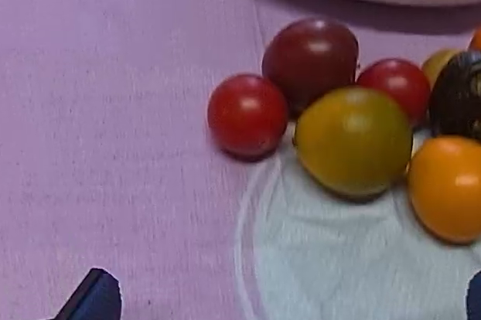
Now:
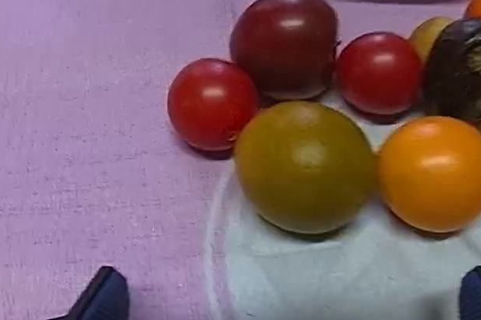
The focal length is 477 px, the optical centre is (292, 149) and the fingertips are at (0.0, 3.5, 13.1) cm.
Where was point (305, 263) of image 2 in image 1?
[323, 255]
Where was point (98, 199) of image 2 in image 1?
[140, 192]
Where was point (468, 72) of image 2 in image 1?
[469, 96]
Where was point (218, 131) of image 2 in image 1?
[252, 138]
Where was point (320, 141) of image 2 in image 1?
[341, 149]
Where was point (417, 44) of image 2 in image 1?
[427, 71]
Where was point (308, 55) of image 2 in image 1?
[332, 75]
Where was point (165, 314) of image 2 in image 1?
[197, 293]
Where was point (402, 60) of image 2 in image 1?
[413, 84]
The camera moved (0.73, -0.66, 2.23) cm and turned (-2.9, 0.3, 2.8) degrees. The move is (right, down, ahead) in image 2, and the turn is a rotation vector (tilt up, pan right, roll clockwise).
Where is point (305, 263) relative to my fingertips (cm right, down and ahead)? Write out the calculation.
In image 1: (323, 255)
Lens distortion: small
With the camera's turn undone = (323, 255) rotated by (2.9, -0.3, -2.8) degrees = (325, 228)
Parallax in y = 228 - 263 = -35 px
Pixels from centre = 228 - 149 = 79 px
Depth = (focal length * move down - pixels from centre * move ahead) / parallax = (477 * (-0.66) - 79 * 2.23) / (-35) = (-314.82 - 176.17) / (-35) = -490.99 / (-35) = 14.0 cm
Right of the camera = (x - centre x) * depth / focal length = (305 - 292) * 14.0 / 477 = 0.4 cm
Down from the camera = (y - centre y) * depth / focal length = (263 - 149) * 14.0 / 477 = 3.3 cm
From the fingertips = (right, down, depth) - fingertips = (0.4, 3.3, 14.0) - (0.0, 3.5, 13.1) = (0.4, -0.2, 0.9) cm
Between the fingers? maybe
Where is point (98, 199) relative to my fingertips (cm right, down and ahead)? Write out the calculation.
In image 1: (140, 192)
Lens distortion: too large to triangulate
Depth ~ 14.6 cm
Right of the camera ~ -6.3 cm
Down from the camera ~ 1.7 cm
From the fingertips = (right, down, depth) - fingertips = (-6.3, 1.7, 14.6) - (0.0, 3.5, 13.1) = (-6.3, -1.8, 1.5) cm
Between the fingers? no
